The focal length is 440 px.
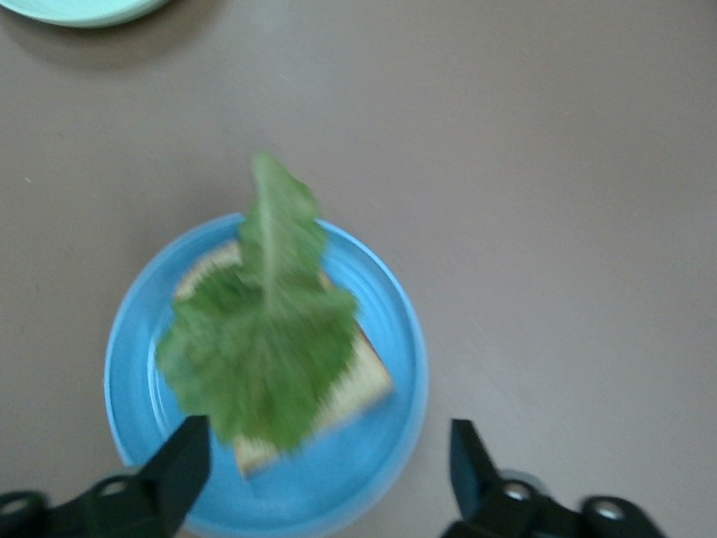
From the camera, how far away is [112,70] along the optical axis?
13.14 inches

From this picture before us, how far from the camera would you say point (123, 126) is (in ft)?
1.071

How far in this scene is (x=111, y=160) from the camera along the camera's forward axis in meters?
0.323

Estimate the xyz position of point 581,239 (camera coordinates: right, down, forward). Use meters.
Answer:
(0.155, -0.021, 0.304)

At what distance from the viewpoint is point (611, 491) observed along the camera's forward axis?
27.9 cm

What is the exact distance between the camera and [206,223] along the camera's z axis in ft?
1.028

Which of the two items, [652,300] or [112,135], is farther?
[112,135]

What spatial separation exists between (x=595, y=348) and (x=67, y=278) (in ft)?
1.203

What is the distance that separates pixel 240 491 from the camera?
274mm

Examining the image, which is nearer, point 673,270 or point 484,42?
point 673,270

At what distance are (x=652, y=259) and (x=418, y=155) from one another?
0.177m

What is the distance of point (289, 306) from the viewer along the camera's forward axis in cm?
26.2

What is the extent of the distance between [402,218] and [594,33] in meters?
0.204

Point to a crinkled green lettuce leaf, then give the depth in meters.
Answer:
(263,350), 0.262 meters

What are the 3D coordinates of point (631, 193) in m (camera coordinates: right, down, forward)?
(0.193, -0.053, 0.308)

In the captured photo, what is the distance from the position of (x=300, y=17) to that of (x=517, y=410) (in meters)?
0.325

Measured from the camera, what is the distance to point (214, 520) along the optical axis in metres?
0.263
